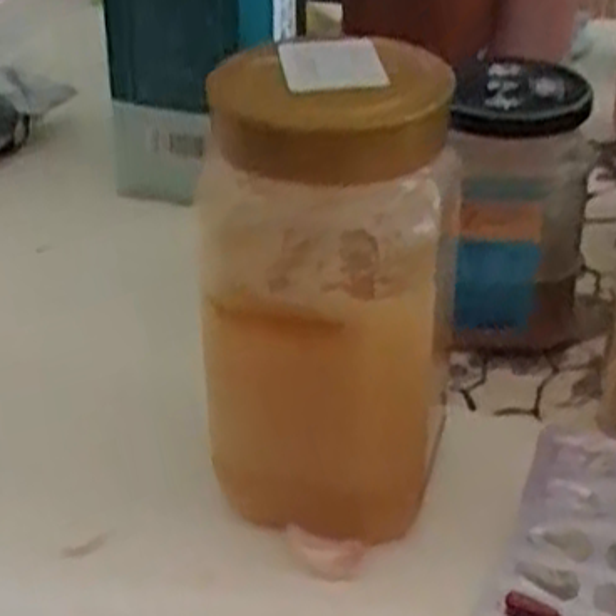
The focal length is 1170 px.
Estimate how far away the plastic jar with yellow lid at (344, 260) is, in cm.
39.2
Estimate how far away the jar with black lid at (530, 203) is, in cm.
48.2
